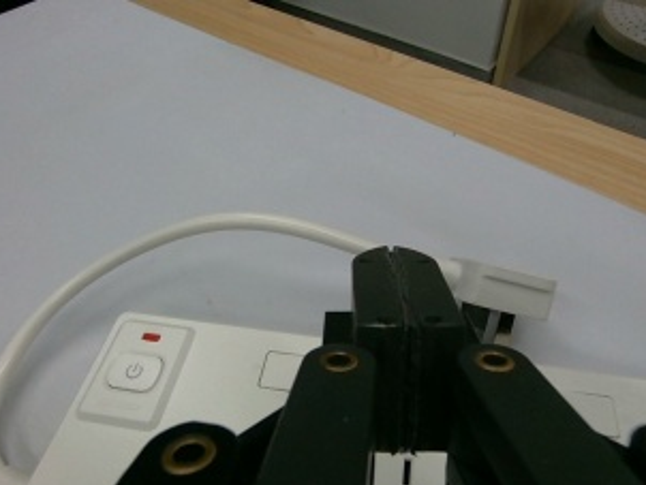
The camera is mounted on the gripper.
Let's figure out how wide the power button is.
1.2 cm
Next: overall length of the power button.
1.7 cm
